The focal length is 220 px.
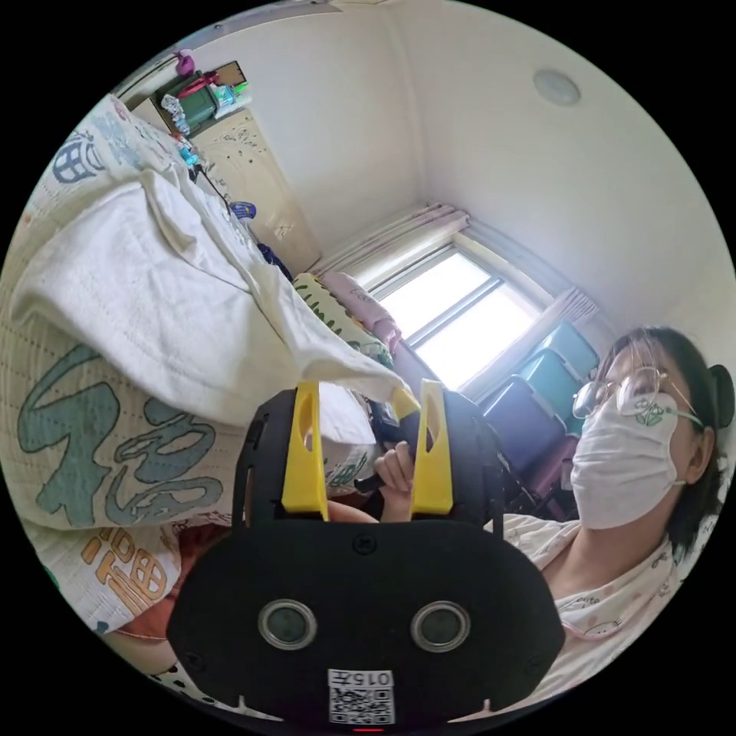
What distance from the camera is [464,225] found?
3369mm

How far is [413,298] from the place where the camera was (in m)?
3.50

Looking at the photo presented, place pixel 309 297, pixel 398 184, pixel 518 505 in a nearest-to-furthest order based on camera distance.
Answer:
pixel 518 505, pixel 309 297, pixel 398 184

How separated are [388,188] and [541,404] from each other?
435.2 cm

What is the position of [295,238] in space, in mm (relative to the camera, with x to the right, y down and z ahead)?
(-1297, -2375, 3131)

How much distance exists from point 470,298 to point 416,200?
2.64m

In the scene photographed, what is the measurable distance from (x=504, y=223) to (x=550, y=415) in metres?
3.51

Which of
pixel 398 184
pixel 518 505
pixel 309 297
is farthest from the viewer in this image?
pixel 398 184

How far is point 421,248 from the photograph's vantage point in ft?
11.11

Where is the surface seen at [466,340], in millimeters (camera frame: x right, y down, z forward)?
(1452, -553, 3064)

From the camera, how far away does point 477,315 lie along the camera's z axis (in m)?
3.17

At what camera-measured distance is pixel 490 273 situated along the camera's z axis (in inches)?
130.56

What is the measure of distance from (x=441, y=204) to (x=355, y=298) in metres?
3.40

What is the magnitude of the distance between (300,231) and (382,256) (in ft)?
4.86

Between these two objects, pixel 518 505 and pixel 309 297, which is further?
pixel 309 297

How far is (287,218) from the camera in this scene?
2.77 metres

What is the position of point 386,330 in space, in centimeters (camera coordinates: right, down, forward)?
(16.1, -47.2, 215.9)

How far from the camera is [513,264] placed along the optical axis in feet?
9.54

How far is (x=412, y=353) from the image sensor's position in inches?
107.79

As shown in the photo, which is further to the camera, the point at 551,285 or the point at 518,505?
the point at 551,285

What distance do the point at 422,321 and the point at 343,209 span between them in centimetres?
249.9

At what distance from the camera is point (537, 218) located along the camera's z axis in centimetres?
221.0

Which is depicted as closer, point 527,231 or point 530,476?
point 530,476
